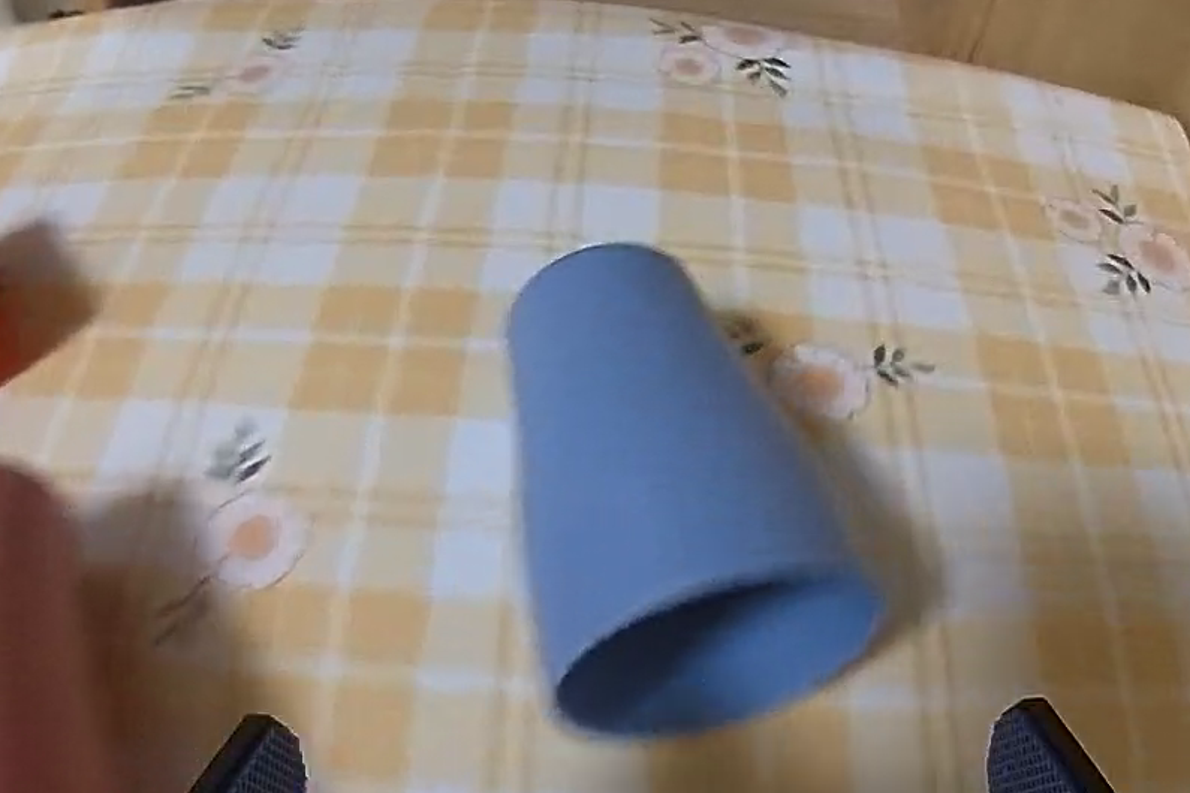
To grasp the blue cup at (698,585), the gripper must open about 0.062 m.
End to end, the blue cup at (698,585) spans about 0.121 m.
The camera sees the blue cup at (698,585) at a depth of 0.162 m.
